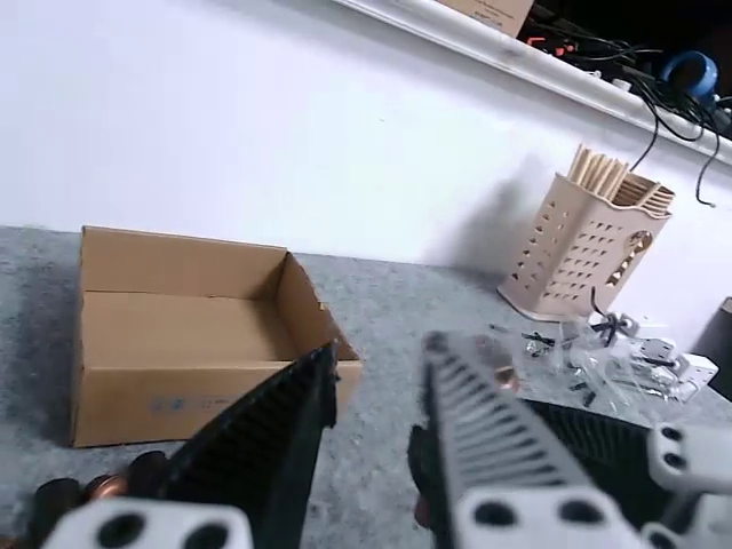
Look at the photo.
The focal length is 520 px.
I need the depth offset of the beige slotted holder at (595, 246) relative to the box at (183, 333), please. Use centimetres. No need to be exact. roughly 24 centimeters
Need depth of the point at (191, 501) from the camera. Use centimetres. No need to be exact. roughly 8 centimeters
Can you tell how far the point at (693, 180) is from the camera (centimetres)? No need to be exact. roughly 80 centimeters
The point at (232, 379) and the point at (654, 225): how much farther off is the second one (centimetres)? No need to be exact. roughly 36 centimeters
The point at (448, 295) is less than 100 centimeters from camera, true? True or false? true
